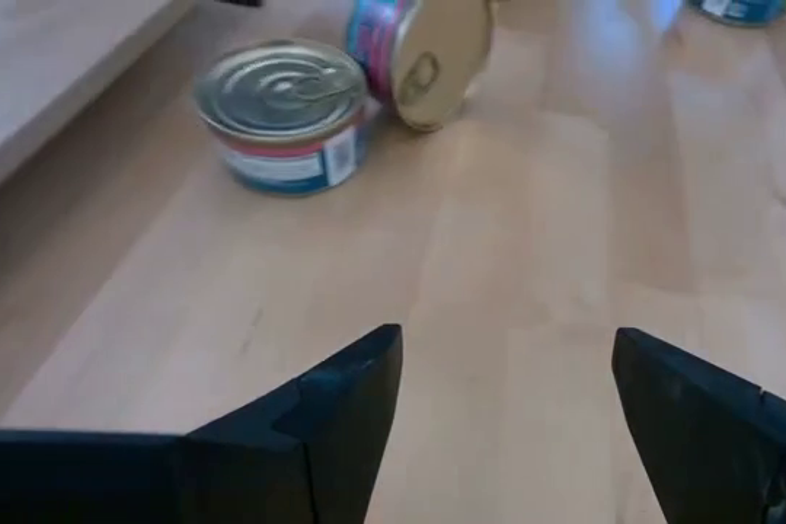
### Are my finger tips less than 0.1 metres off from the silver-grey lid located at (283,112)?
no

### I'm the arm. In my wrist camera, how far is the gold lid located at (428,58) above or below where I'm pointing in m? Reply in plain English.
The gold lid located at (428,58) is 0.075 metres up.

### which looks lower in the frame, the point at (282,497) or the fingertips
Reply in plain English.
In the frame, the point at (282,497) appears lower than the fingertips.

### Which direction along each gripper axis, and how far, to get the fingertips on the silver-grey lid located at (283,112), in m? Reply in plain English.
In the end effector's own frame, reaching the silver-grey lid located at (283,112) takes a move of 0.094 metres left, 0.049 metres up and 0.141 metres forward.

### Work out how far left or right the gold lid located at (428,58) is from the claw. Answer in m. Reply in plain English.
I'd say 0.026 metres left.

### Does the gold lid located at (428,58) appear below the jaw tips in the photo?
No.

